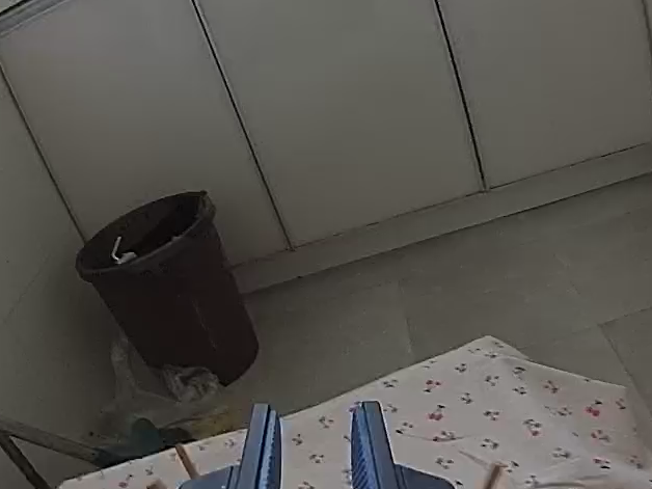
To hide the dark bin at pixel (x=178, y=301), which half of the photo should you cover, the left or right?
left
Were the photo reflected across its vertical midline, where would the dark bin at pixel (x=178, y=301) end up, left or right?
right
